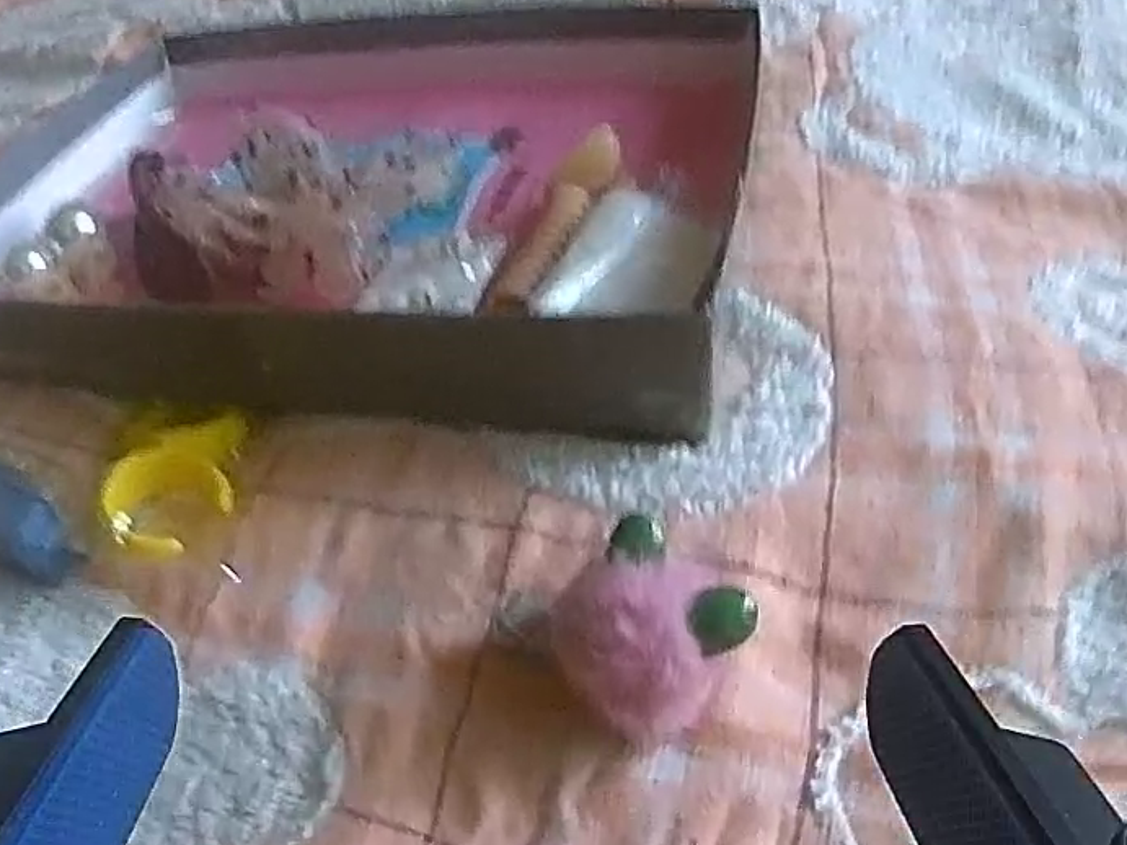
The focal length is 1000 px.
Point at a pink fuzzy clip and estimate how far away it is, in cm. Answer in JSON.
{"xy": [643, 632], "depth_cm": 18.8}
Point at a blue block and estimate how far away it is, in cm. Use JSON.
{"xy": [10, 517], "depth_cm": 23.9}
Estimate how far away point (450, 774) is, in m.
0.200
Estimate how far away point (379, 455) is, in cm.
27.2
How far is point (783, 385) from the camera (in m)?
0.269
